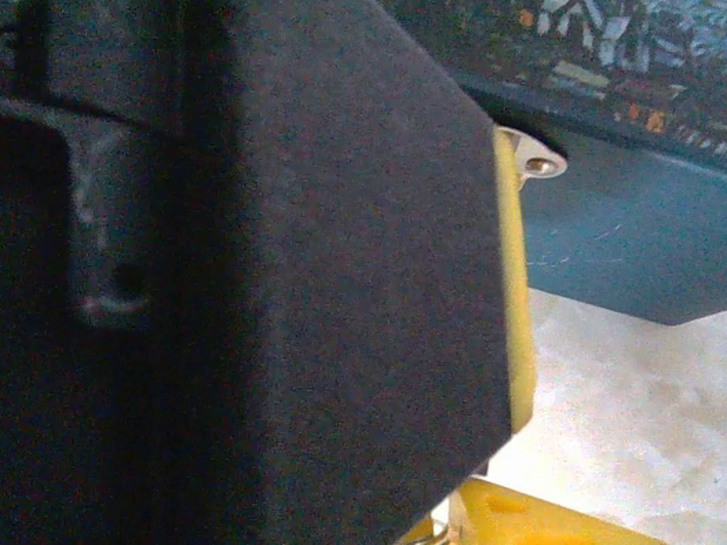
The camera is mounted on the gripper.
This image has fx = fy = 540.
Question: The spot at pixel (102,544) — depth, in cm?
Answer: 4.2

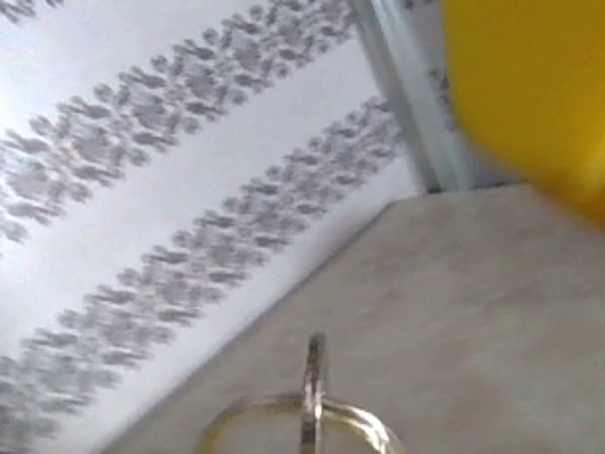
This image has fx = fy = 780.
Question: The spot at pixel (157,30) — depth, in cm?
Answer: 66.1

